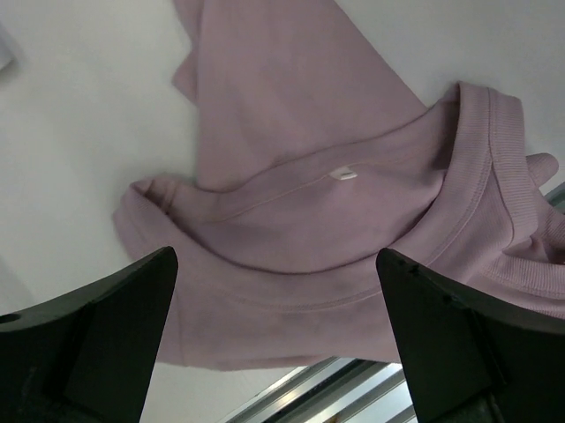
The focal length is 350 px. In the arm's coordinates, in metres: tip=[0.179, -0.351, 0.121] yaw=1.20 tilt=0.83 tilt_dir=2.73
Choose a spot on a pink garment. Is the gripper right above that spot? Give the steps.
Pink garment: at (277, 240)
Where the gripper would land: (275, 240)
Offset right in the image ≈ 0.002 m
Offset up in the image ≈ 0.000 m
Image right, in the arm's axes = (cos(yaw), sin(yaw)) = (cos(1.20), sin(1.20)) = (0.362, 0.932)
Image up, in the arm's axes = (-sin(yaw), cos(yaw)) = (-0.932, 0.362)
Move = offset right * image right + offset up * image up = 0.002 * (0.362, 0.932) + 0.000 * (-0.932, 0.362) = (0.001, 0.002) m
New position = tip + move = (0.179, -0.351) + (0.001, 0.002) = (0.180, -0.349) m
Distance to move = sqrt(0.001^2 + 0.002^2) = 0.002 m
Lined up (within 0.02 m)? 0.002 < 0.02, so yes
